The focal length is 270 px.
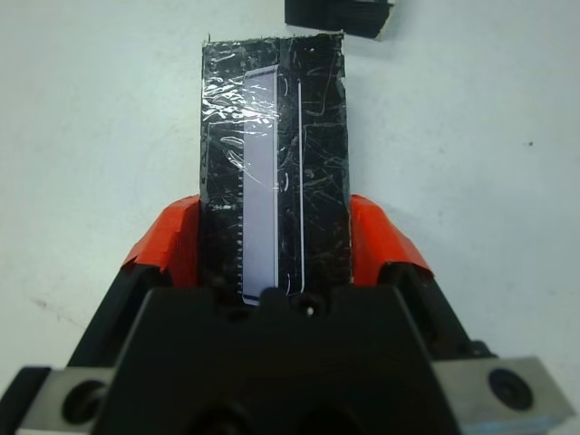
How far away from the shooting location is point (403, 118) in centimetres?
13.6

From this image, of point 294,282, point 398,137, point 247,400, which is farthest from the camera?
point 398,137

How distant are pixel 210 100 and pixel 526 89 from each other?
15.6 cm

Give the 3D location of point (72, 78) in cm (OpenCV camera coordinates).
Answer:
(-10.8, -8.1, 14.6)

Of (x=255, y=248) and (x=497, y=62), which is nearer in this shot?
(x=255, y=248)

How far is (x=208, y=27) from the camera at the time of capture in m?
0.15

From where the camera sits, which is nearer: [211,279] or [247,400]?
[247,400]

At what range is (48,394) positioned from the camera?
0.05 metres

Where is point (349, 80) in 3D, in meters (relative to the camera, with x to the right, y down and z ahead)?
(0.039, -0.076, 0.140)

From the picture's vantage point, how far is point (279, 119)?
112 mm

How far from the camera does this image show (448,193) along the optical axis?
129mm

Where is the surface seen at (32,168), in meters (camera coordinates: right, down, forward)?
(-0.125, -0.031, 0.140)

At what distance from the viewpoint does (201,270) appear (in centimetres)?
10.9

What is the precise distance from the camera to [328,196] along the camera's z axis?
0.11m

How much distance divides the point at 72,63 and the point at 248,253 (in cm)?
14.7

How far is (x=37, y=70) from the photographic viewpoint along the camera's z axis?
147 millimetres

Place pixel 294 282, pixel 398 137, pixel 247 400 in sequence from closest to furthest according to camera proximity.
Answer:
1. pixel 247 400
2. pixel 294 282
3. pixel 398 137

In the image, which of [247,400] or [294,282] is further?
[294,282]

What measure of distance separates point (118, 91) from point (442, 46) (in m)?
0.17

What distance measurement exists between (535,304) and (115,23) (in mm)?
257

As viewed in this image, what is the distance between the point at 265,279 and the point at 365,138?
8.7 centimetres

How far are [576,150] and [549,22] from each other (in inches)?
2.91

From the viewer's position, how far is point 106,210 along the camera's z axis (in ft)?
0.44
